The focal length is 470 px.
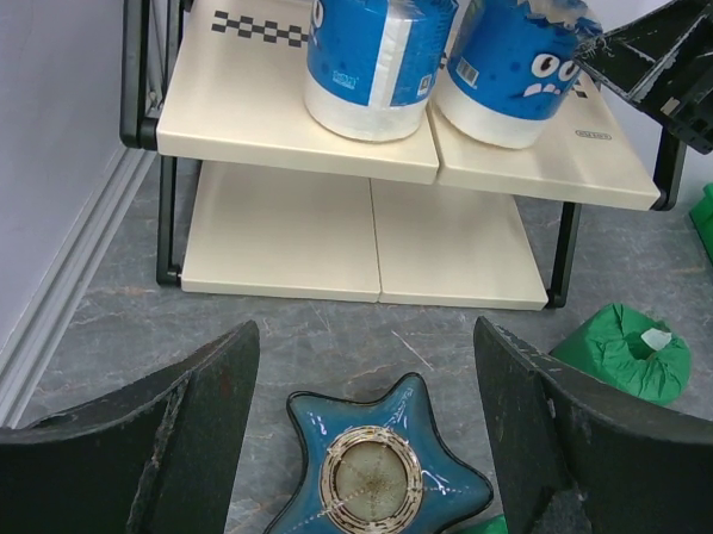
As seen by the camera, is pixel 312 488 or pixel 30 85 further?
pixel 30 85

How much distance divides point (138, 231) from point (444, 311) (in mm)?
391

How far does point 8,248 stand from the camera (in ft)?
1.545

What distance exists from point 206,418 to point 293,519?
0.357m

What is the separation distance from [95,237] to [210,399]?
0.536 m

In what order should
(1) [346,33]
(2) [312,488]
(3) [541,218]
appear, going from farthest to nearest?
(3) [541,218]
(2) [312,488]
(1) [346,33]

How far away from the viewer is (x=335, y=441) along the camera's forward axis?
0.465 meters

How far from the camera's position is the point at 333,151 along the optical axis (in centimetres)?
38.2

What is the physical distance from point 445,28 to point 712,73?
0.570ft

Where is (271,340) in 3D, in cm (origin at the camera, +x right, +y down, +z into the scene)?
(-9.6, 8.3, 52.9)

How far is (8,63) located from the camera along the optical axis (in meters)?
0.434

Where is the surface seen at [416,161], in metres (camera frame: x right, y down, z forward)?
(0.051, -0.090, 0.397)

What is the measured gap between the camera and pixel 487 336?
0.434 ft

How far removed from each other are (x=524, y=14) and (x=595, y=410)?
37.2cm

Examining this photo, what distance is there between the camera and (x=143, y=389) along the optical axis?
0.092m

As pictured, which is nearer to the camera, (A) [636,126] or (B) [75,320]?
(B) [75,320]

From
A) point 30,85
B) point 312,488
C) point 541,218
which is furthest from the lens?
point 541,218

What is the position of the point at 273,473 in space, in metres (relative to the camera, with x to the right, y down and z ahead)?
(-0.080, 0.200, 0.450)

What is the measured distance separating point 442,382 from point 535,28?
0.371 metres

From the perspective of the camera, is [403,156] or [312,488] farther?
[312,488]

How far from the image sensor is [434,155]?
40.8cm

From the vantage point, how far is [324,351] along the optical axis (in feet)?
1.753

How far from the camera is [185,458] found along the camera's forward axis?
0.091 meters
